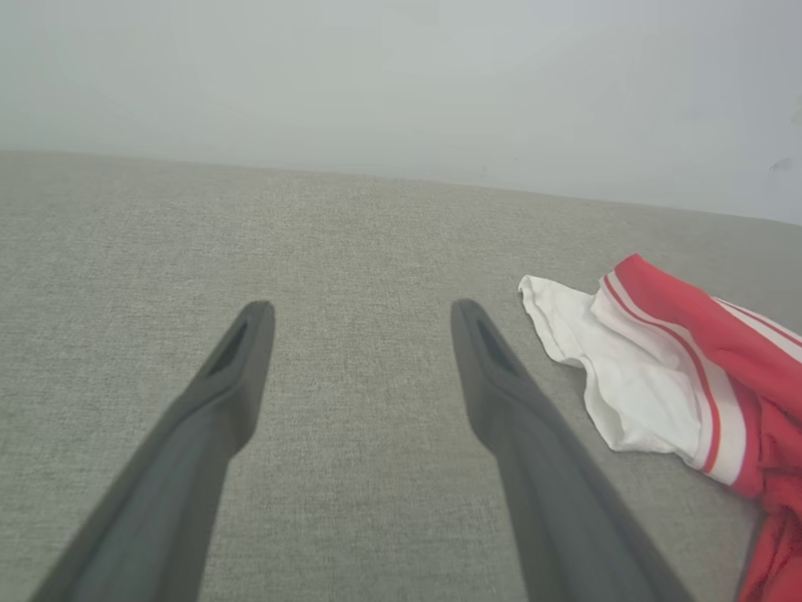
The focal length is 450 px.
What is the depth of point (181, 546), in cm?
5.9
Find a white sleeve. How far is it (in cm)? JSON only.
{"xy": [639, 394], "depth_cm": 23.6}
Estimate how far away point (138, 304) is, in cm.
24.8
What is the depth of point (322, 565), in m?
0.169
